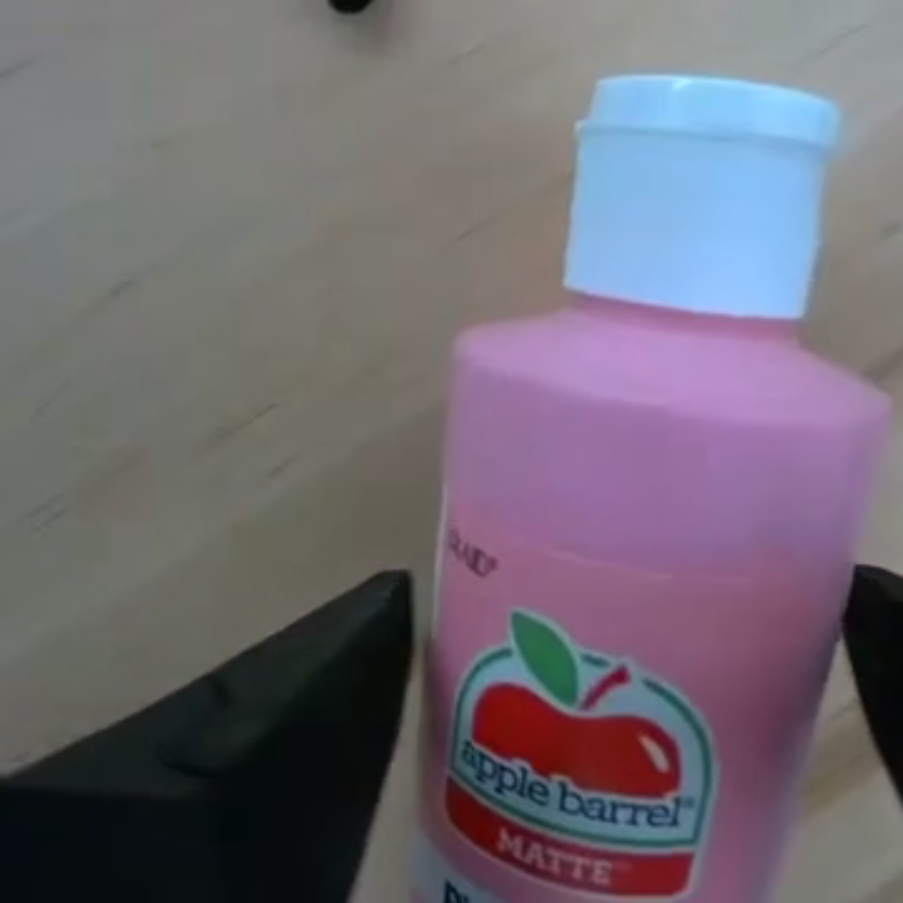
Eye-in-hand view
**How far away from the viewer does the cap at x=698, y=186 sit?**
Depth: 7.8 centimeters.

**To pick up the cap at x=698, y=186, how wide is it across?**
2.5 centimeters wide.

